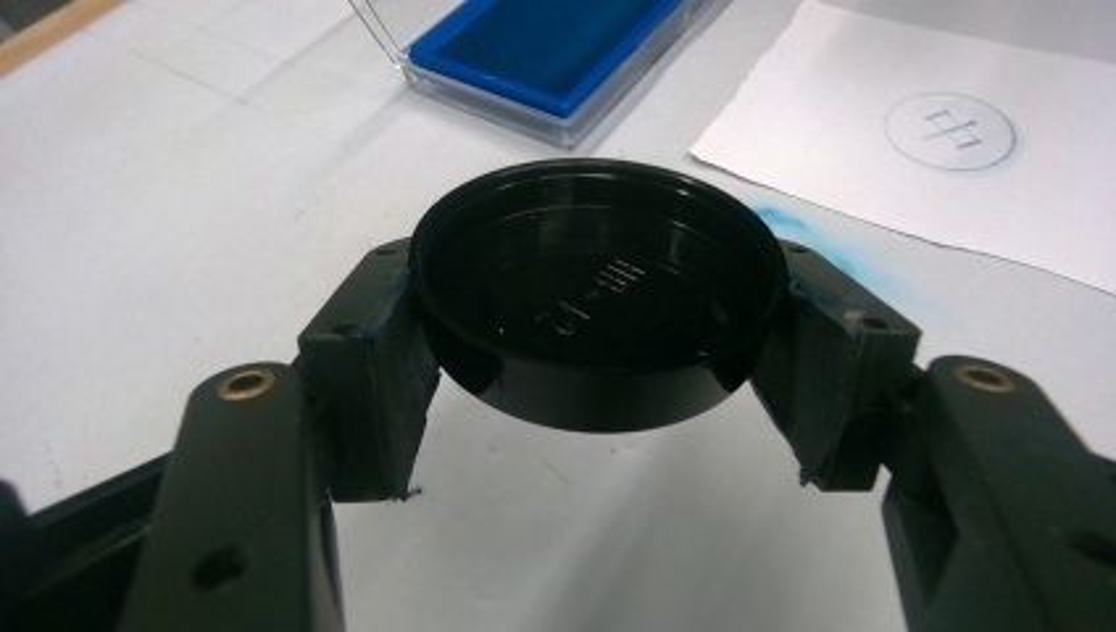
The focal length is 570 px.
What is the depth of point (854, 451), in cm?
7.5
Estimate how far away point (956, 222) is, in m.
0.17
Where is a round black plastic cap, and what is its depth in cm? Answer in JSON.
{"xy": [598, 293], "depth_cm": 9.1}
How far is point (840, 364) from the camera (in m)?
0.07
